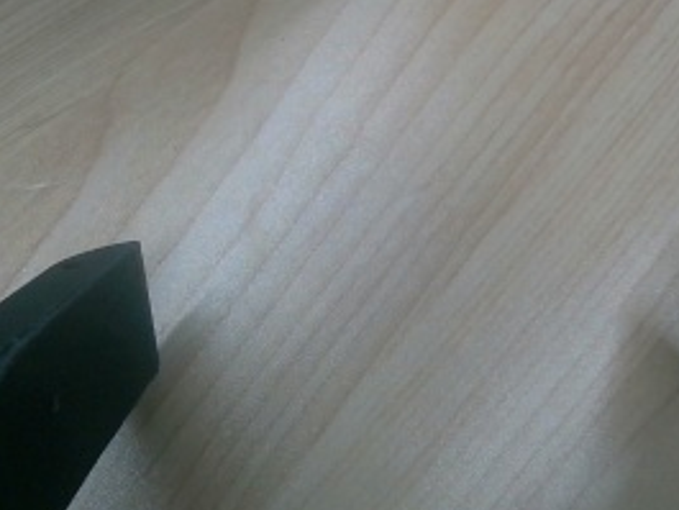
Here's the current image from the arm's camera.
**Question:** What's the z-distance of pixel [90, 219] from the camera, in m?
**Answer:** Looks like 0.110 m.

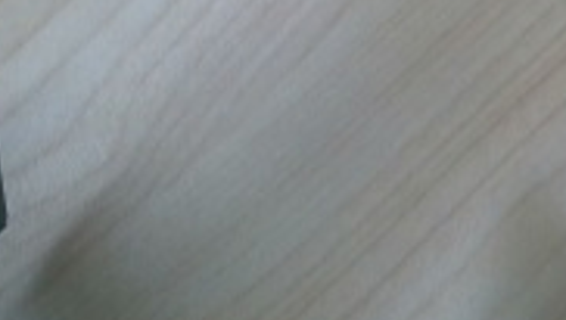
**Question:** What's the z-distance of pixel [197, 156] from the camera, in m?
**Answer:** Looks like 0.112 m.

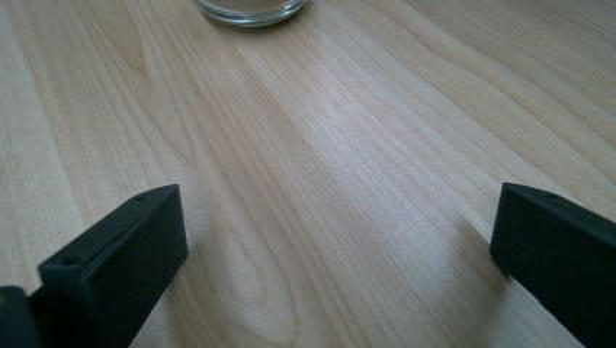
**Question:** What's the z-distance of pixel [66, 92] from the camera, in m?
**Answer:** Looks like 0.155 m.

